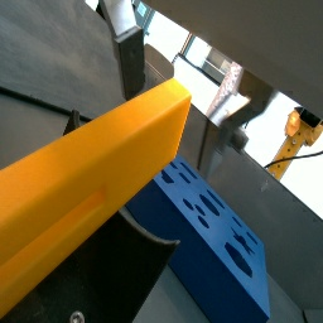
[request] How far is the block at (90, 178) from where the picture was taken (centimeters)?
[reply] 10.2 cm
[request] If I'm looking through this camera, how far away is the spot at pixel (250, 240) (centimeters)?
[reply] 34.9 cm
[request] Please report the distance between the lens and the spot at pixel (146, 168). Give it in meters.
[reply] 0.146 m
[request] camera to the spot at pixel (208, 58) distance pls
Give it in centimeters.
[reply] 405.1 cm
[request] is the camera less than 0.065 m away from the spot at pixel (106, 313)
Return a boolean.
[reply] False
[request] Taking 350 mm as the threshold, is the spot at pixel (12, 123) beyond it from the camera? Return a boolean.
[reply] False
